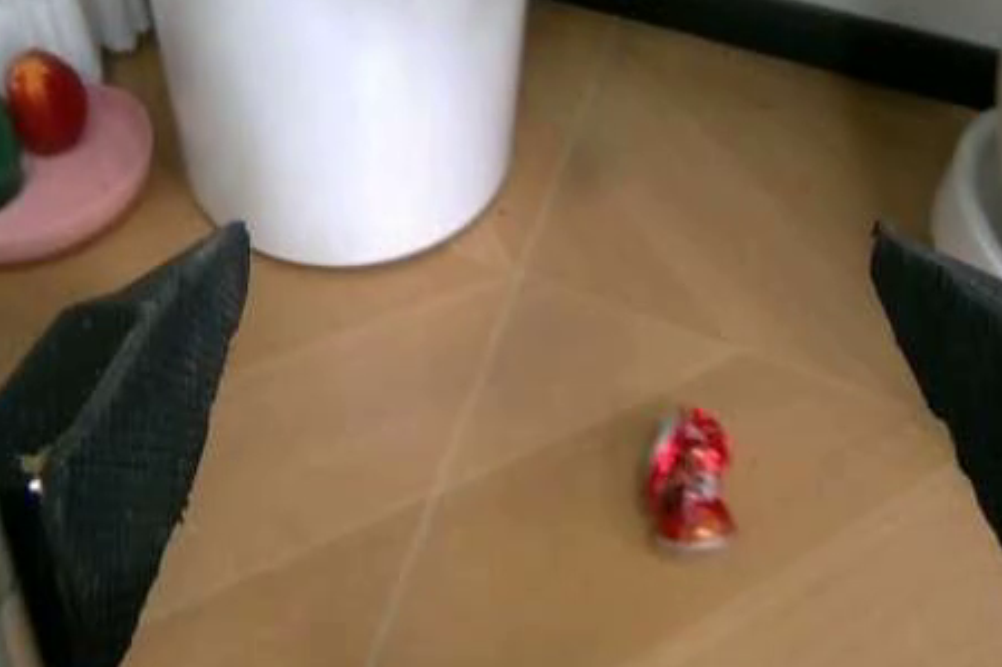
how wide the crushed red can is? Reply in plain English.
The estimated width of the crushed red can is 50 millimetres.

